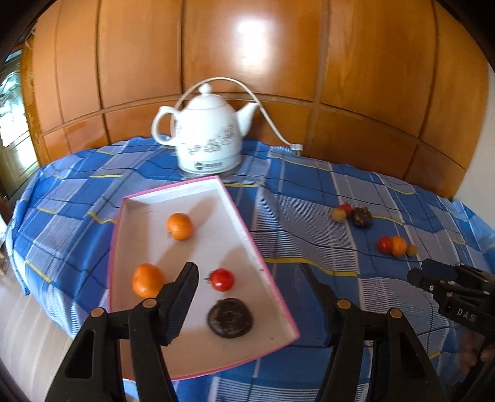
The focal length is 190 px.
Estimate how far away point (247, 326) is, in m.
0.17
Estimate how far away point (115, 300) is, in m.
0.17
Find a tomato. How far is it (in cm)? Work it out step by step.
Pixel: (221, 279)
Edge pixels: (212, 287), (231, 272)
Apparent size = √((231 - 212)² + (287 - 272)²) = 24 px
True size ≈ 2.7 cm
Distance = focal length × true size / apparent size = 190 × 2.7 / 24 = 21.4 cm
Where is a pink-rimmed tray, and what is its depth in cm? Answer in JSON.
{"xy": [227, 242], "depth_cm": 26.8}
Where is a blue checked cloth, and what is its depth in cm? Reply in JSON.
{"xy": [309, 198], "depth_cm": 36.1}
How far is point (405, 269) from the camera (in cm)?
23.7
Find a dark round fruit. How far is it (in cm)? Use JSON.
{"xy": [230, 317], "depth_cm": 16.7}
